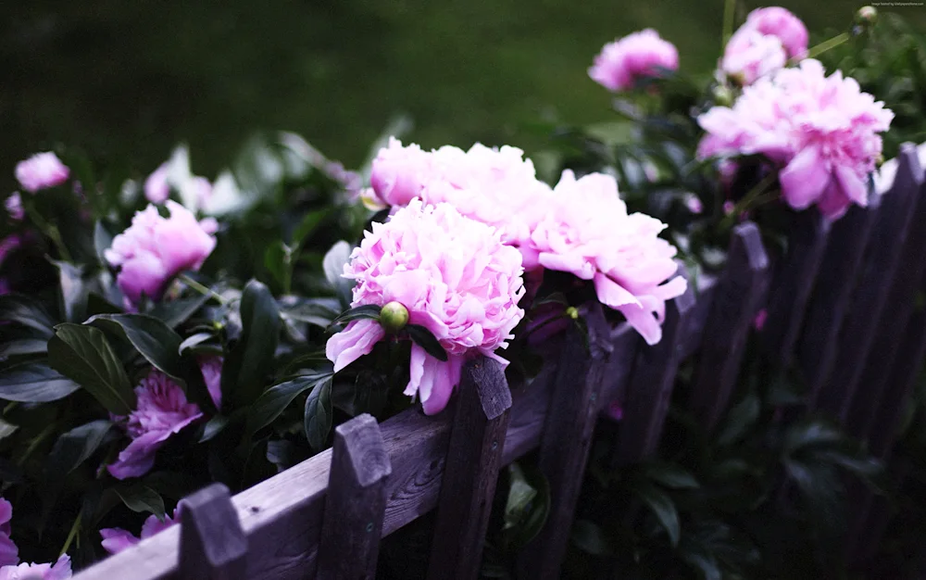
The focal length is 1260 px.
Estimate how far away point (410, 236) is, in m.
0.859
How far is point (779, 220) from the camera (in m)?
1.228
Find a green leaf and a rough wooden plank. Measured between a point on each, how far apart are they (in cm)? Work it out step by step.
Green leaf: pixel (252, 346), depth ~ 98.4 cm
Rough wooden plank: pixel (568, 442), depth ~ 104.8 cm
Offset in the image plane ~ 26.6 cm
Depth offset = 104.8 - 98.4 = 6.4 cm
Straight-line distance = sqrt(offset in the image plane**2 + depth offset**2) = sqrt(26.6**2 + 6.4**2) = 27.4 cm
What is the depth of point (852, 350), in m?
1.452
